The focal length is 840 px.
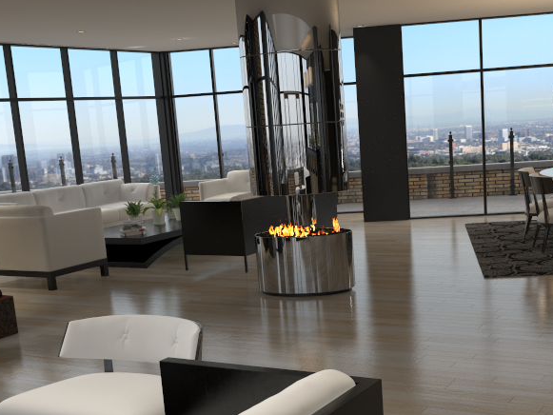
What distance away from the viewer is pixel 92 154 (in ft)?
41.1

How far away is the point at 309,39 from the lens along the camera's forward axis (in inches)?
278

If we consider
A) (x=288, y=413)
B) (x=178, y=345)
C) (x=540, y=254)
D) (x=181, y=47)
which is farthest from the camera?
(x=181, y=47)

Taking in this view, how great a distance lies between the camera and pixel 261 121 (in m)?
7.26

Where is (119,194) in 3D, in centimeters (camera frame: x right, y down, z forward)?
(-227, -17, 1241)

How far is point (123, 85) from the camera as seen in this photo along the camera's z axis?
43.0 ft

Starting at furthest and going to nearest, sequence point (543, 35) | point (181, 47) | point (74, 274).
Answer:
point (181, 47), point (543, 35), point (74, 274)

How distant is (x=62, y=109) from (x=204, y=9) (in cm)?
373

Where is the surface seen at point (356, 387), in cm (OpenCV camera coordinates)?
(23, 52, 237)

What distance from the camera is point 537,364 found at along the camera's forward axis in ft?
15.9

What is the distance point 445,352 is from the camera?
17.2ft

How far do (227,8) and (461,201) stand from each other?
4714 mm

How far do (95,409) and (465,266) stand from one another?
18.1 ft

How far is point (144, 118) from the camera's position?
44.3 ft

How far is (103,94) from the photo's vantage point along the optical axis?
1275cm

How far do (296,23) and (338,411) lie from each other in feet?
17.2

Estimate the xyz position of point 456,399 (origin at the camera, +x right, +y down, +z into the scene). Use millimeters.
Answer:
(958, 1020, 4363)

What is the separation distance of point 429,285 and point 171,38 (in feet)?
20.0

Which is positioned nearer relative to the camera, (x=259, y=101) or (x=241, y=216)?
(x=259, y=101)

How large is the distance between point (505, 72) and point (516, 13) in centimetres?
79

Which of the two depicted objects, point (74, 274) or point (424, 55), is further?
point (424, 55)

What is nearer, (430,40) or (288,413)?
(288,413)

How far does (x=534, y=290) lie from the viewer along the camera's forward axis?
22.4ft
